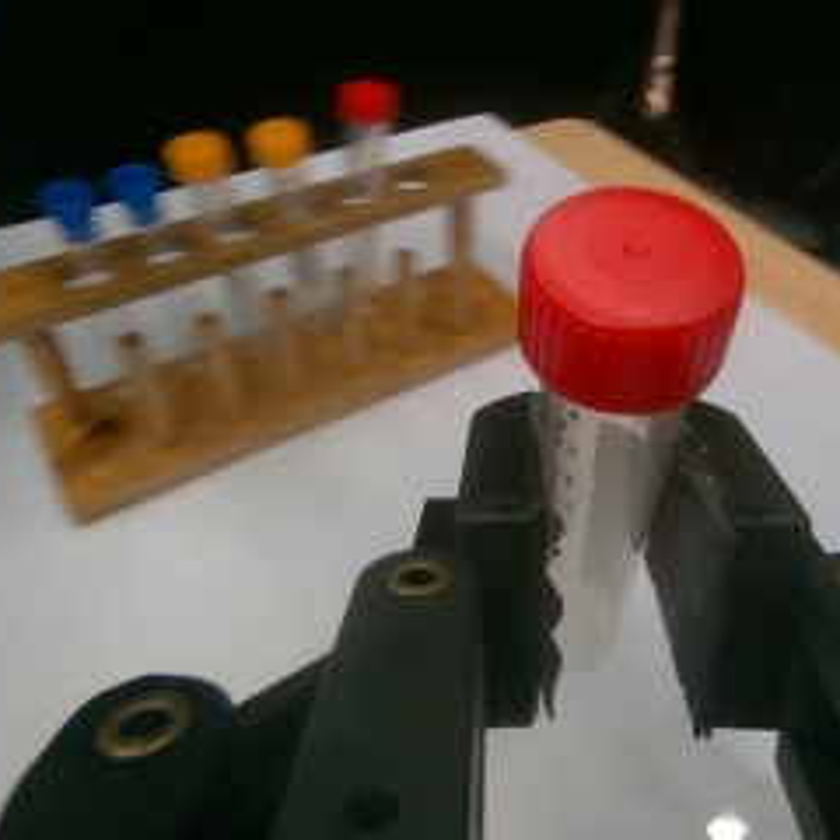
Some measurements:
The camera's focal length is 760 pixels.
Operator: Pushing the red cap at 631,260 in a straight line until it touches the orange cap at 197,152: which way does the red cap at 631,260 travel in the camera's view, left or right?
Robot: left
Operator: If the image's left-right axis were kept as is, which side of the red cap at 631,260 would the orange cap at 197,152 be on: left or right?
Robot: left
Operator: A rope from the camera is just long enough to reach the orange cap at 197,152. Would it reach the red cap at 631,260 too?
Robot: yes
